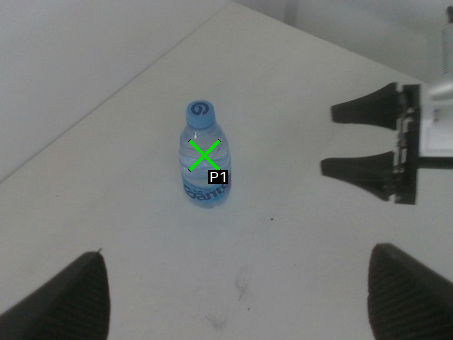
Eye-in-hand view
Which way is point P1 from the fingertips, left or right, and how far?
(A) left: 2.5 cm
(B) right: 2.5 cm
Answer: A
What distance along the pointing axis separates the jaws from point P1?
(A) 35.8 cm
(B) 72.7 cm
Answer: A
